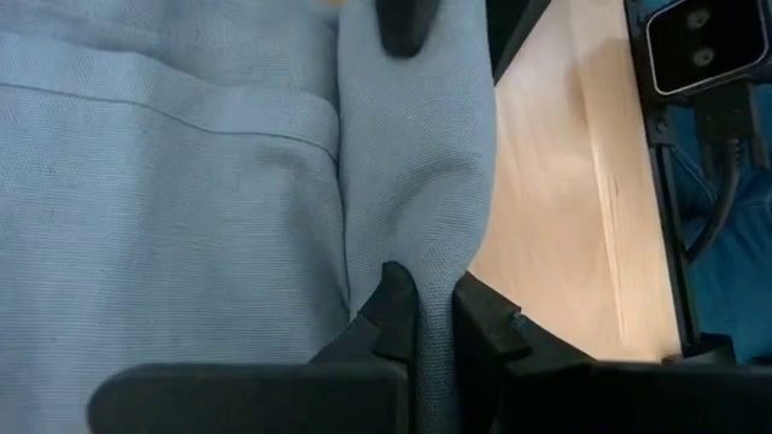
Q1. to reach the towel near [425, 258] the gripper should move how much each direction in its frame
A1. Left by 0.002 m / up by 0.016 m / back by 0.013 m

Q2. What two moves in the plane at right angles to the fingers would put the TCP in line with the thick roll near [416, 158]?
A2. Left by 0.003 m / up by 0.035 m

Q3. Forward gap along the gripper's pointing direction between gripper tips and the thick roll near [416, 158]?
A3. 0.008 m

